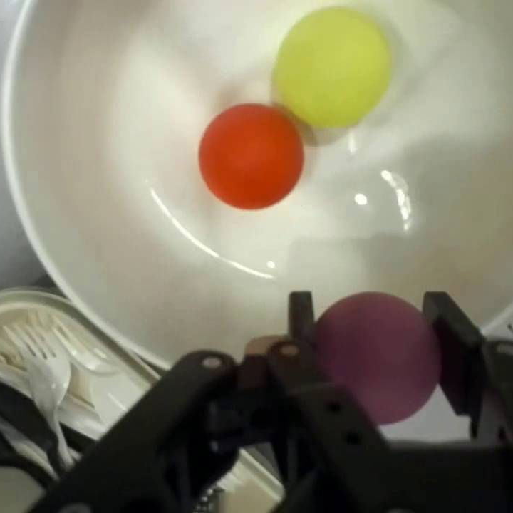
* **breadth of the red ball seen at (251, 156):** 40 millimetres
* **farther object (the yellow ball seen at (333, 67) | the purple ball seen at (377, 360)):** the yellow ball
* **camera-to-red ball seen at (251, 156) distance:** 186 millimetres
